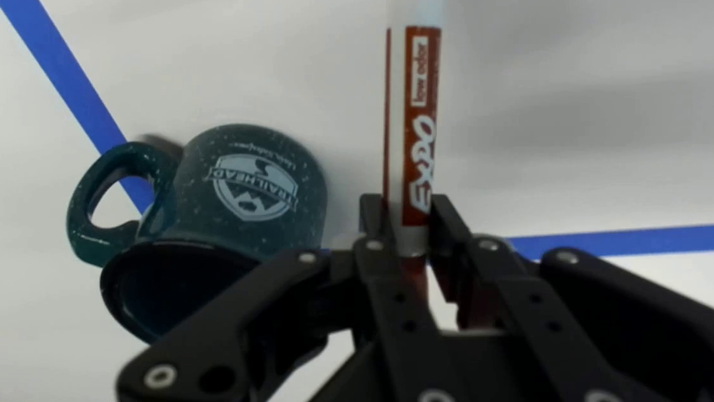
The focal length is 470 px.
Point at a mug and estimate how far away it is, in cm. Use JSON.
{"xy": [236, 211], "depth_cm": 21.1}
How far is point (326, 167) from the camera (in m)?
0.280
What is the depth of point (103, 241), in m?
0.218
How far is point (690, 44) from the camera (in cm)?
20.5
